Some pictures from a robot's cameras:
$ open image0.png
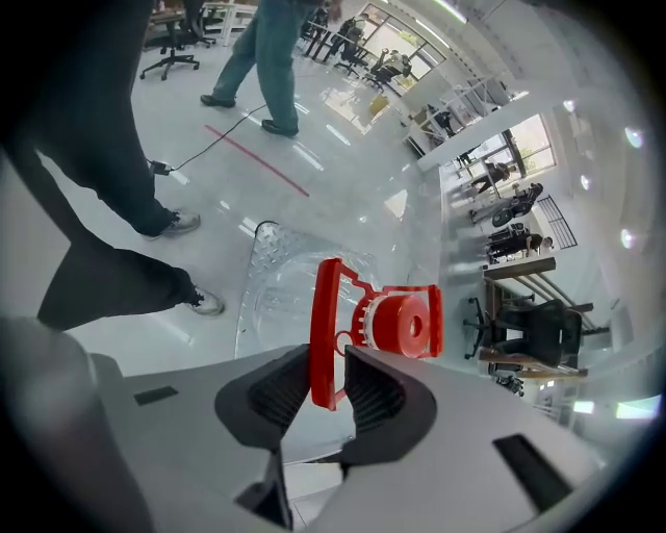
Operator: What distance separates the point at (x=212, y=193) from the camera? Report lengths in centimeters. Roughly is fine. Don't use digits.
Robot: sixty-five centimetres
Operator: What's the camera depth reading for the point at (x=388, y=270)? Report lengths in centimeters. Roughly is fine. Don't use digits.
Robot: one hundred fourteen centimetres
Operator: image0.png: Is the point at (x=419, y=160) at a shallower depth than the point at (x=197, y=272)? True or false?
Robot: false
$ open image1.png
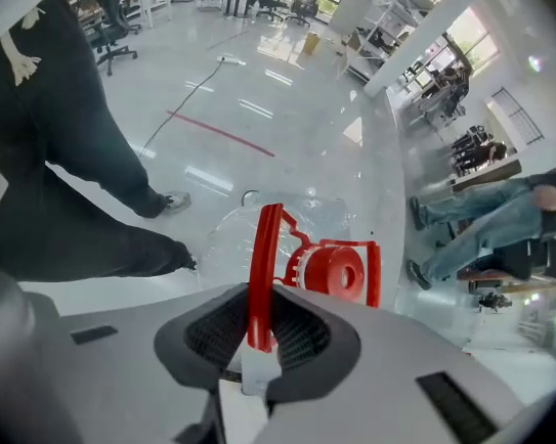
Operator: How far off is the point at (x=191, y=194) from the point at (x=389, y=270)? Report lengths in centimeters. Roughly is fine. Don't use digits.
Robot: one hundred thirty-eight centimetres
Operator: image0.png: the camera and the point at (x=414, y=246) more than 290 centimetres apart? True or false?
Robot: false
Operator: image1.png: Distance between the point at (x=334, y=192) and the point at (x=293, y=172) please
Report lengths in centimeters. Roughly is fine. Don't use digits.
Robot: thirty-five centimetres
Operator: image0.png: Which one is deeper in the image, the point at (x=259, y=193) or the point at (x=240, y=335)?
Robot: the point at (x=259, y=193)
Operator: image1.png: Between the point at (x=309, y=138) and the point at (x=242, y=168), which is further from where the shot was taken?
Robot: the point at (x=309, y=138)
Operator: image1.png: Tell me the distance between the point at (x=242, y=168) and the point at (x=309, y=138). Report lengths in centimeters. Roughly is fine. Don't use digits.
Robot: sixty-four centimetres
